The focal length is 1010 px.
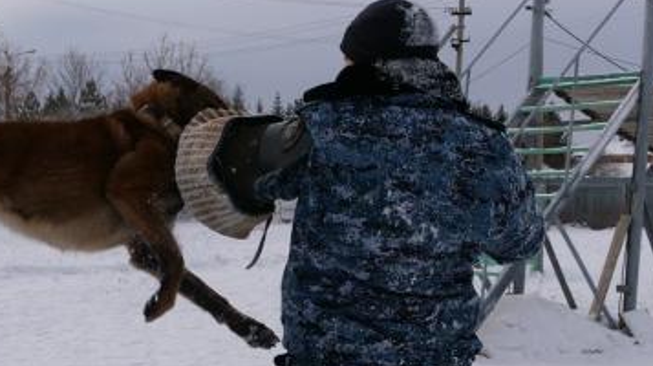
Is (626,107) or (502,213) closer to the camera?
(502,213)

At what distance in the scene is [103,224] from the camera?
2995mm

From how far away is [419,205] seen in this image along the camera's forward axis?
8.00 ft

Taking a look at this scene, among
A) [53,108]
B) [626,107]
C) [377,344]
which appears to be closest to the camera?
[377,344]

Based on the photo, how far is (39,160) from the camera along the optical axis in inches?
117

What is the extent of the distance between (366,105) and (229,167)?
1.25ft

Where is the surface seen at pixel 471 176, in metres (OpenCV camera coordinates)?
(0.35, -0.01, 2.49)

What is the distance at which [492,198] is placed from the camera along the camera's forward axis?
2523mm

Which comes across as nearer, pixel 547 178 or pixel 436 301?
pixel 436 301

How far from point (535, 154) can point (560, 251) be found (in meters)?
11.9

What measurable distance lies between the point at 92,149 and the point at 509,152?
1.22 meters

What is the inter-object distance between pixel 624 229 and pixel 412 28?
28.6 ft

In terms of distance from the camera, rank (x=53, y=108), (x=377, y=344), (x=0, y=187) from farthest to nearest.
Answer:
(x=53, y=108) > (x=0, y=187) > (x=377, y=344)

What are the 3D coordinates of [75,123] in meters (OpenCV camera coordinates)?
(-0.77, -0.18, 3.06)

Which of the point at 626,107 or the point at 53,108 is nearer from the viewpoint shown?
the point at 53,108

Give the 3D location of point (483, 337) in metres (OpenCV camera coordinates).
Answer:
(1.52, 1.50, 9.88)

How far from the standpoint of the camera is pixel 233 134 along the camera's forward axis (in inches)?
101

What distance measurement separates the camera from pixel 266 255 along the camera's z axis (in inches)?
789

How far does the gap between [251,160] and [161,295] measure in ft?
1.73

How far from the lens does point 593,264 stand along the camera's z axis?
19.6 m

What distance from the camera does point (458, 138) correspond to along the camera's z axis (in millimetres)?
2483

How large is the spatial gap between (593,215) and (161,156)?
34.2 meters

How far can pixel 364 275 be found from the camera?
246 cm
